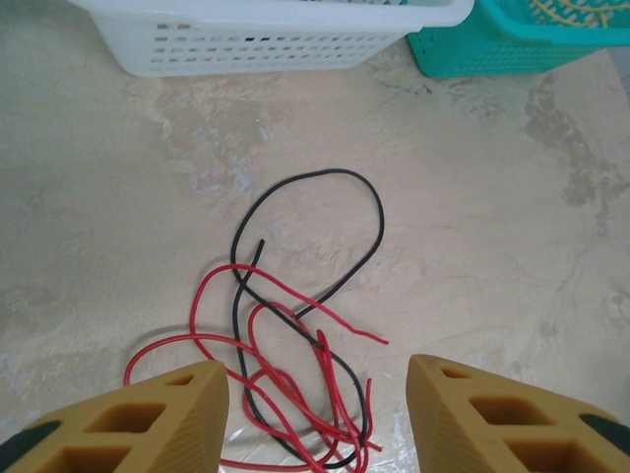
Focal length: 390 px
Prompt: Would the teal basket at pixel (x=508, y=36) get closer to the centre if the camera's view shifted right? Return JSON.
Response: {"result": "yes"}

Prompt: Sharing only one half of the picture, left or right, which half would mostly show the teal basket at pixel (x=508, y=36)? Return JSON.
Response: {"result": "right"}

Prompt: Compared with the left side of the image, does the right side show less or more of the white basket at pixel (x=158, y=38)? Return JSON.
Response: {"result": "less"}

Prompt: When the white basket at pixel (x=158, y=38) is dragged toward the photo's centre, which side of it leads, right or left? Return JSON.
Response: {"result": "right"}

